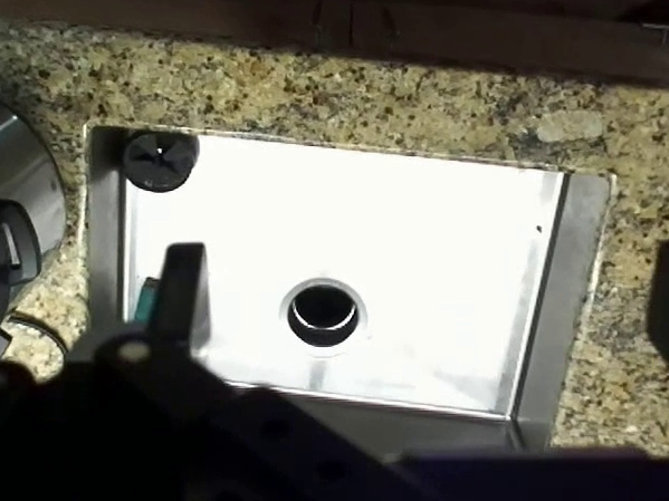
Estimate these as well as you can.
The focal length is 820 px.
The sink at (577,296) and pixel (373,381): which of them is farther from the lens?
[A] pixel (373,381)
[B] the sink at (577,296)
A
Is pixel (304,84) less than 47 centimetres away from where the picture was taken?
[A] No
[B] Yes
A
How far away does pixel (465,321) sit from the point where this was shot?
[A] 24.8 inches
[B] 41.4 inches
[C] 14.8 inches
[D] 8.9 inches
B
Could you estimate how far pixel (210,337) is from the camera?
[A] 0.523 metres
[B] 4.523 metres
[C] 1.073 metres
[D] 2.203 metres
C
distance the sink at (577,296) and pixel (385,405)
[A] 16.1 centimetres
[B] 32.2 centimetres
B
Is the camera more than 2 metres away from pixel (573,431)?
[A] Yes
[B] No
B
